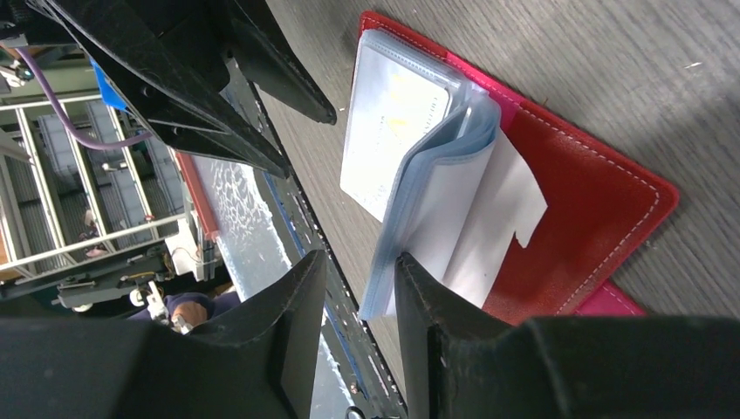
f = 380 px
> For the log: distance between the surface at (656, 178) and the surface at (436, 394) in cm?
9.7cm
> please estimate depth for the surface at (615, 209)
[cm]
12.2cm
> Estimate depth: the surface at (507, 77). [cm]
14.2cm
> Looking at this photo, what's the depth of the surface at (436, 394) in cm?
6.3cm
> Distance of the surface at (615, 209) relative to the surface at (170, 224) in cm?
409.8cm
